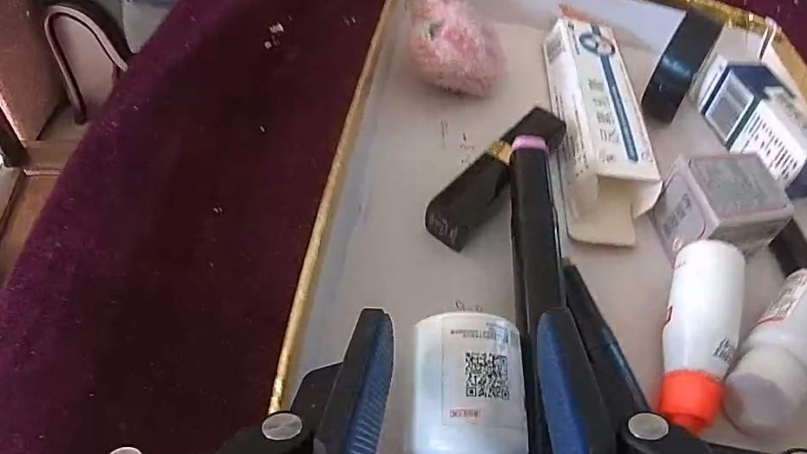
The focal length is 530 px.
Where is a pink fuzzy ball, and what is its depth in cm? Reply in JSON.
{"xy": [455, 45], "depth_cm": 21.3}
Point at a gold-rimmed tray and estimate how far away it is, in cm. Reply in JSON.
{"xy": [327, 204], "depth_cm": 14.5}
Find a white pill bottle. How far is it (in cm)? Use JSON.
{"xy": [468, 417], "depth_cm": 11.8}
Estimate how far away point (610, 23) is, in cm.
28.1
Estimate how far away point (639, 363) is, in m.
0.17
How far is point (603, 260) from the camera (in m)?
0.19
